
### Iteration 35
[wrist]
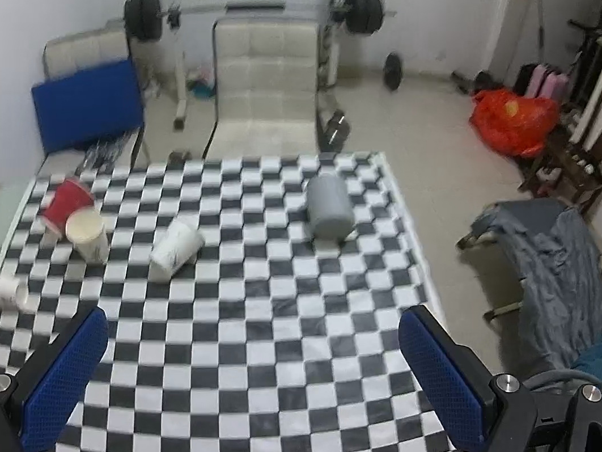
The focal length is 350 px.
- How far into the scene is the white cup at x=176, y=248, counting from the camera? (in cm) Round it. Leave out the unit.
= 59

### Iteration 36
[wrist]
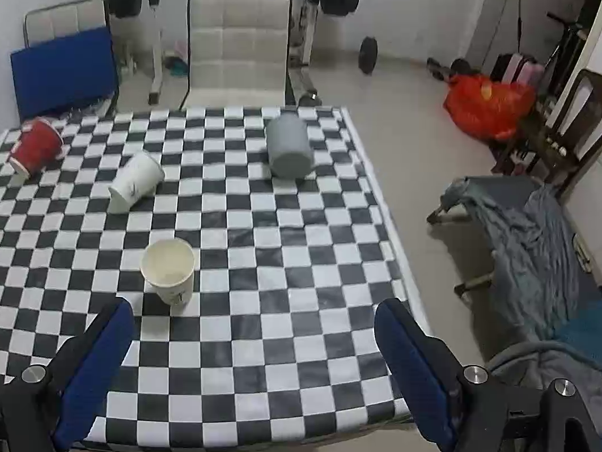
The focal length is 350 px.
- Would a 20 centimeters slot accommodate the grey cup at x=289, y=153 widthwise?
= yep
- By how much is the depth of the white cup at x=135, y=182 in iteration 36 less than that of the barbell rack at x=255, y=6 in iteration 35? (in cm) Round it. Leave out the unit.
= 121
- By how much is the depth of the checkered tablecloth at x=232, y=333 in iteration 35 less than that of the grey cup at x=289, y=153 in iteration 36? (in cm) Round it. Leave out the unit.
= 8
